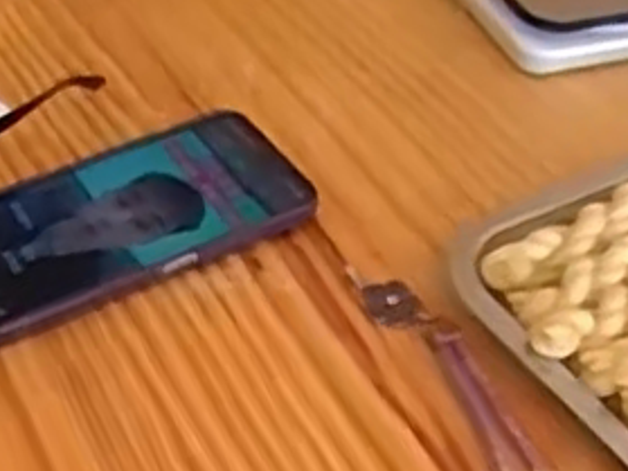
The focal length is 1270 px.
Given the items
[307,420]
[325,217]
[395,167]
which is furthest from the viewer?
[395,167]

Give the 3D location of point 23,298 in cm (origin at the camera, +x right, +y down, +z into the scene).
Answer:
(-11.5, 2.5, 49.7)

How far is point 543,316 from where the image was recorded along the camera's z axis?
19.46 inches

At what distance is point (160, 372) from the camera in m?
0.484

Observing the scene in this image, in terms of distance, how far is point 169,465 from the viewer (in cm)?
45.9

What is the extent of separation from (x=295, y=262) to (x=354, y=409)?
0.075m

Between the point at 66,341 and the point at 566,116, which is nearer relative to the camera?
the point at 66,341

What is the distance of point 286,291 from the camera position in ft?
1.716

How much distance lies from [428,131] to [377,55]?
56 mm

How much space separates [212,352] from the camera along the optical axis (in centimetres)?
49.4

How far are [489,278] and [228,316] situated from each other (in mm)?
104

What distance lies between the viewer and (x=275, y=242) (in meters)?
0.536

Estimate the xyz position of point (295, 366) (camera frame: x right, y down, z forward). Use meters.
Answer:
(-0.007, 0.051, 0.496)

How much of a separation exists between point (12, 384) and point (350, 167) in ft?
0.652

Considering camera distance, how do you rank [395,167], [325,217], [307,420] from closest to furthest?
[307,420], [325,217], [395,167]

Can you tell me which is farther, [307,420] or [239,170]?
[239,170]

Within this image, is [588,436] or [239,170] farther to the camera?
[239,170]

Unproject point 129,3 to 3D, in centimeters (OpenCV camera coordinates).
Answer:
(-9.9, -12.6, 67.8)

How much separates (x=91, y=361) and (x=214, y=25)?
241 millimetres

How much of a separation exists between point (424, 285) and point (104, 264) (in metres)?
0.130

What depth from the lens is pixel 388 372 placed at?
49.9cm

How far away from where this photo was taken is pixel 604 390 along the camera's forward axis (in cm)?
48.2

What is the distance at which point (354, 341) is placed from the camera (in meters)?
0.507
